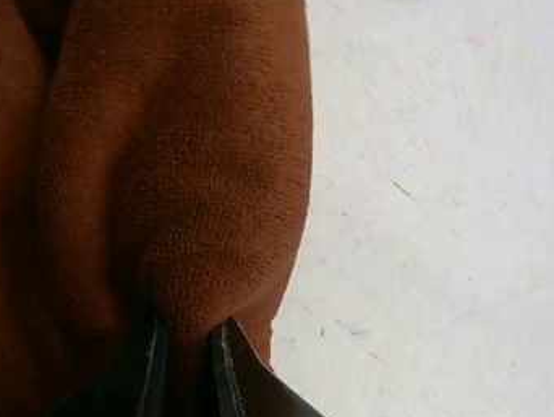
depth from camera for the spot at (120,26)
[millimeters]
Around 136 millimeters.
What depth would a depth sensor at the camera report for the spot at (261,307) (millimeters)?
Around 138 millimeters.
Estimate the distance between the camera and the spot at (115,85). [millimeters]
Around 137 millimeters.
